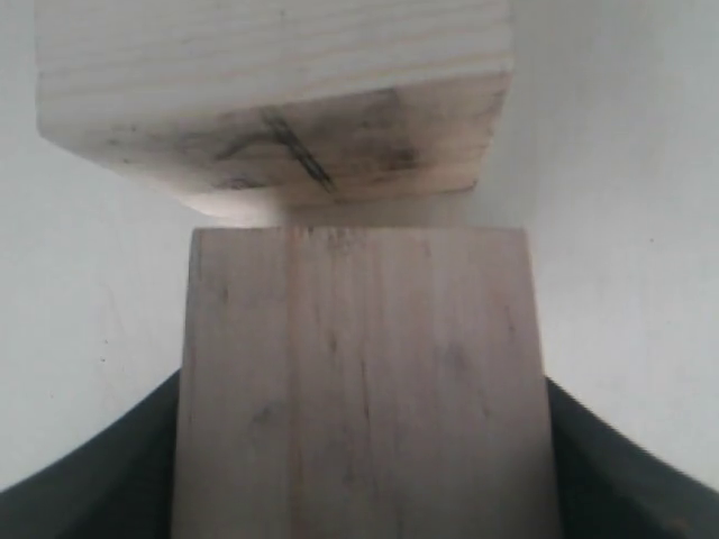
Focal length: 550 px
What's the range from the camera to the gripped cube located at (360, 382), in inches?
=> 3.4 inches.
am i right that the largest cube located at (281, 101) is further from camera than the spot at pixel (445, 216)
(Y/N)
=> N
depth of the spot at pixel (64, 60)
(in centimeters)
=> 9.6 centimeters, roughly.
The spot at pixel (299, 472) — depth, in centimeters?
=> 7.6 centimeters from the camera.
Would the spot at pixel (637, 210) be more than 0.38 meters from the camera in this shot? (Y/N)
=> N
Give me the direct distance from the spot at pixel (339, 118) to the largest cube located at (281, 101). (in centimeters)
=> 1.2 centimeters or so.
